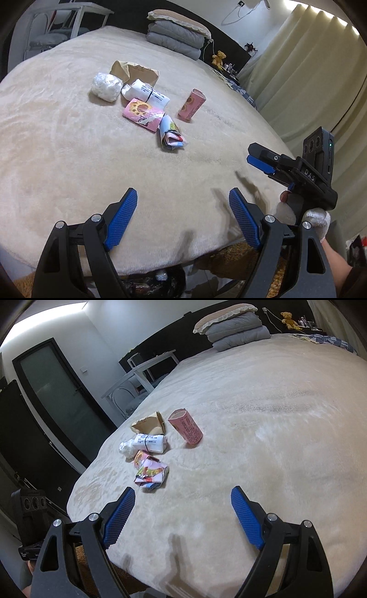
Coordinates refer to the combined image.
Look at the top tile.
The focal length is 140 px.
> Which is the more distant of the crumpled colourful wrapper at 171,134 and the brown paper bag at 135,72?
the brown paper bag
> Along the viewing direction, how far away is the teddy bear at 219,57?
67.0 inches
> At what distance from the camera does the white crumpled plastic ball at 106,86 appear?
6.9 inches
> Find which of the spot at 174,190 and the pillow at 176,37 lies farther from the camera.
the pillow at 176,37
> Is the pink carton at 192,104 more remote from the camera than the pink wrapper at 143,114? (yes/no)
yes
